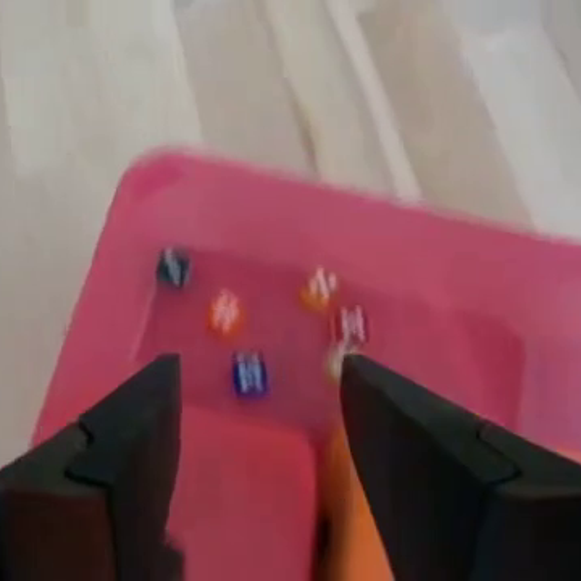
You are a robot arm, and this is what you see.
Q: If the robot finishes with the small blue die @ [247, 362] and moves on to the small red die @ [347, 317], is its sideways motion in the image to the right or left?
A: right
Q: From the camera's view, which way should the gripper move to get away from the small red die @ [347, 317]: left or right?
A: left
